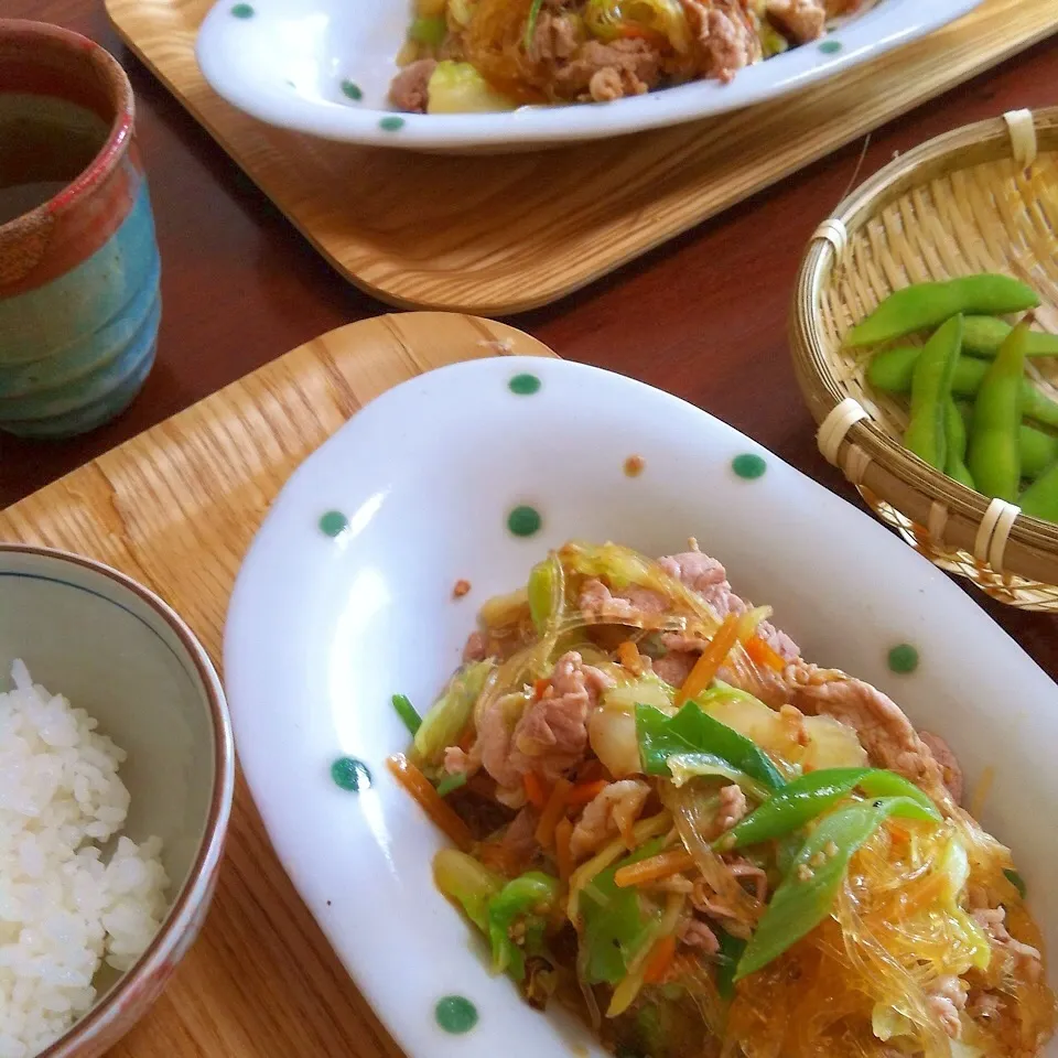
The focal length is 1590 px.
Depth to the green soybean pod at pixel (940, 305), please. 19.8 in
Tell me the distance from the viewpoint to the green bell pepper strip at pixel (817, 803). 13.4 in
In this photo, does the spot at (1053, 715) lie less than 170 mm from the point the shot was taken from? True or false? False
